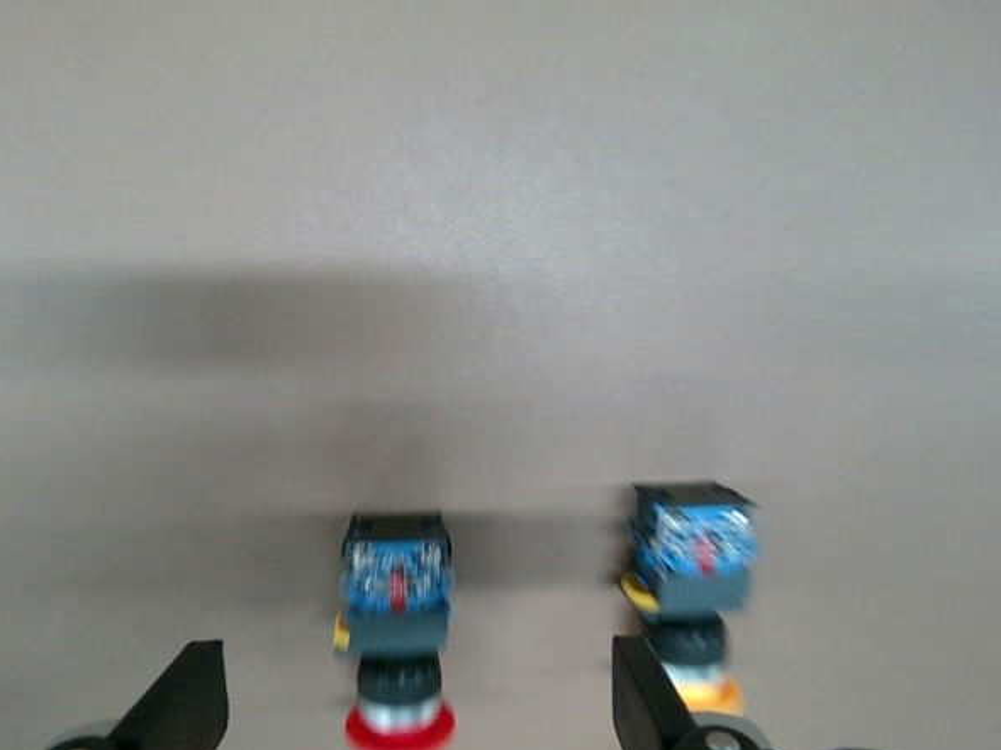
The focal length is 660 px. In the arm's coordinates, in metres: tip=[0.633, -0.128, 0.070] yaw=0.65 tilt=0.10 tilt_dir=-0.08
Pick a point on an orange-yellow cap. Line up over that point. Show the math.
Orange-yellow cap: at (710, 696)
Going straight down, the gripper lands at: (415, 573)
Gap right in the image ≈ 0.099 m
Gap up in the image ≈ -0.049 m
Image right, in the arm's axes = (cos(yaw), sin(yaw)) = (cos(0.65), sin(0.65)) = (0.796, 0.605)
Image up, in the arm's axes = (-sin(yaw), cos(yaw)) = (-0.605, 0.796)
Move = gap right × image right + gap up × image up = 0.099 × (0.796, 0.605) + (-0.049) × (-0.605, 0.796) = (0.108, 0.021) m
New position = tip + move = (0.633, -0.128) + (0.108, 0.021) = (0.741, -0.107) m
Length of the move = √(0.108² + 0.021²) = 0.110 m
Lined up before the move (within 0.02 m)? 0.110 ≥ 0.02, so no
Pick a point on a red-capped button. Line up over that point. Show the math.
Red-capped button: at (397, 638)
Going straight down, the gripper lands at: (415, 573)
Gap right in the image ≈ -0.006 m
Gap up in the image ≈ -0.022 m
Image right, in the arm's axes = (cos(yaw), sin(yaw)) = (cos(0.65), sin(0.65)) = (0.796, 0.605)
Image up, in the arm's axes = (-sin(yaw), cos(yaw)) = (-0.605, 0.796)
Move = gap right × image right + gap up × image up = -0.006 × (0.796, 0.605) + (-0.022) × (-0.605, 0.796) = (0.009, -0.021) m
New position = tip + move = (0.633, -0.128) + (0.009, -0.021) = (0.642, -0.149) m
Length of the move = √(0.009² + (-0.021)²) = 0.023 m
Lined up before the move (within 0.02 m)? 0.023 ≥ 0.02, so no
